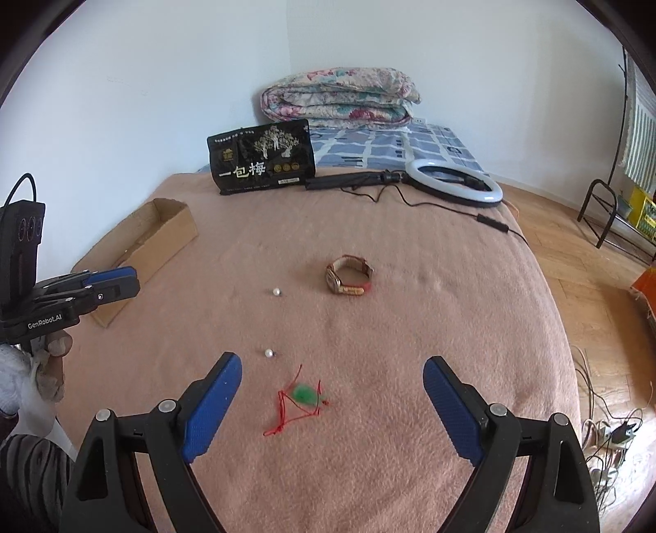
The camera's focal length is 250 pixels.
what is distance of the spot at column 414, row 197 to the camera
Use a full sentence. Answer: From the lens, the spot at column 414, row 197 is about 48.3cm away.
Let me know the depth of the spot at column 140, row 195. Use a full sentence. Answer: The photo places the spot at column 140, row 195 at a depth of 58.0cm.
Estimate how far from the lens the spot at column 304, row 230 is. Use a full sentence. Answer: Along the camera's viewing axis, the spot at column 304, row 230 is 40.8cm out.
